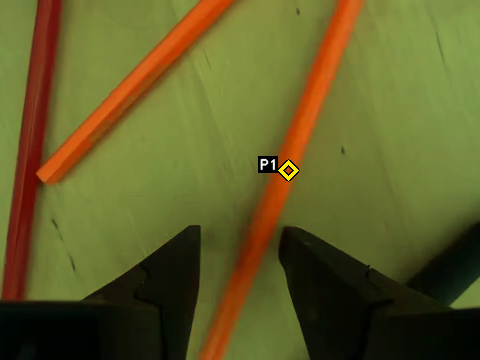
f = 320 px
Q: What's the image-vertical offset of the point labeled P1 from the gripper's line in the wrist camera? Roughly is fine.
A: 28 mm up.
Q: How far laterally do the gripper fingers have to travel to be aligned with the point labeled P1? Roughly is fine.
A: 10 mm right.
